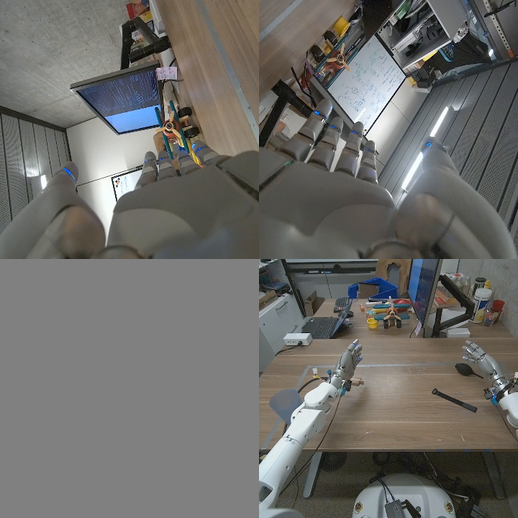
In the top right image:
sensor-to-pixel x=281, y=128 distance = 1.01m
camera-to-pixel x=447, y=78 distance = 2.84m
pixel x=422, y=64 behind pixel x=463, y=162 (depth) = 0.50m
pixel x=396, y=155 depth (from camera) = 2.64m
